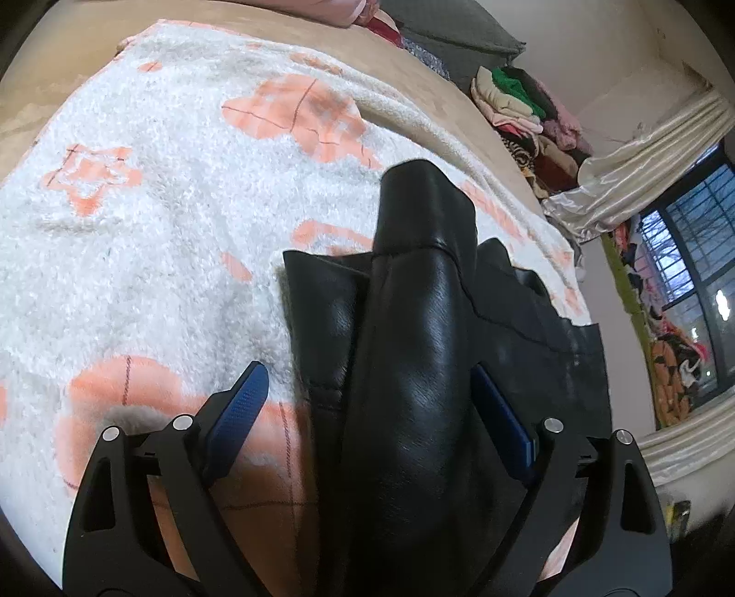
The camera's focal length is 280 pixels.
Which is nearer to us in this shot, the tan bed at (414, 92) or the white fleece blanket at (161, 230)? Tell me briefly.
Closer: the white fleece blanket
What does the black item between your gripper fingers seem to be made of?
It seems to be made of leather or a leather-like material.
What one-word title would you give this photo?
Laundry
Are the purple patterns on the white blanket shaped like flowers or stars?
The patterns on the white blanket are orange-pink rather than purple, and one of them looks like a star.
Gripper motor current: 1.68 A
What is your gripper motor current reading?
1.68 A
